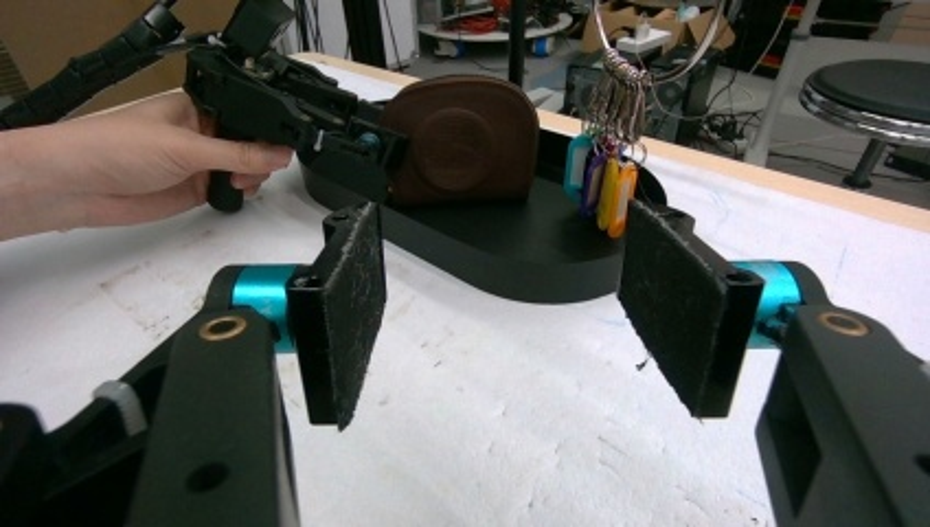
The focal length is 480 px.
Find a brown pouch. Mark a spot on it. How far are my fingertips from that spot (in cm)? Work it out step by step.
Where the fingertips would meet: pixel (502, 299), depth ≈ 11.2 cm
Brown pouch: pixel (466, 117), depth ≈ 31.0 cm
Forward = object depth - fingertip depth = 31.0 - 11.2 = 19.8 cm
Right of the fingertips ≈ -0.7 cm
Down from the fingertips ≈ -10.4 cm
Straight-line distance = √(forward² + right² + down²) = √(19.8² + (-0.7)² + (-10.4)²) = 22.4 cm
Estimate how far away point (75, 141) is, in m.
0.260
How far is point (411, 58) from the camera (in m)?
2.513
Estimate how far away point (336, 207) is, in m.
0.344
